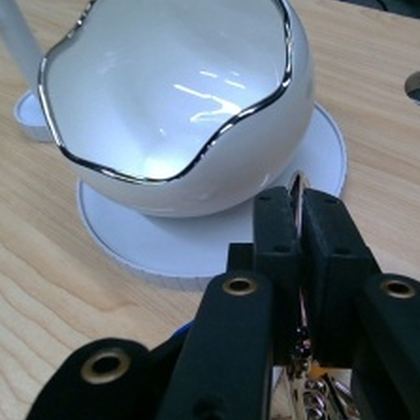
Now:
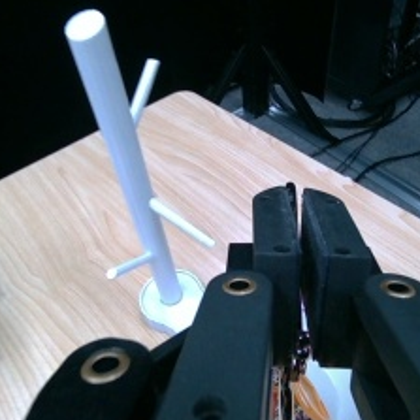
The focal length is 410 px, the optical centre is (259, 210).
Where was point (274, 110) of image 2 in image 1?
hidden
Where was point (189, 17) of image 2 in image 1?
out of view
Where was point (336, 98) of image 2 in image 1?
hidden
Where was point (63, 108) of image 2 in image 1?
out of view
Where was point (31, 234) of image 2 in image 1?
out of view
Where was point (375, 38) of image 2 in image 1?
out of view
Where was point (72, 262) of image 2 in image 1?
out of view
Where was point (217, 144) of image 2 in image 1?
out of view
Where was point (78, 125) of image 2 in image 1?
out of view
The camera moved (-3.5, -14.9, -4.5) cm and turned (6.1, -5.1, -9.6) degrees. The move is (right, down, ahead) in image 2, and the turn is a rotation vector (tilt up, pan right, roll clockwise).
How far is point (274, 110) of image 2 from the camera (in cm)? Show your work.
In image 1: hidden, so can't triangulate
Depth ≈ 171.1 cm
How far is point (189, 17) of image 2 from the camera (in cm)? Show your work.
In image 1: out of view, so can't triangulate
Depth ≈ 127.7 cm
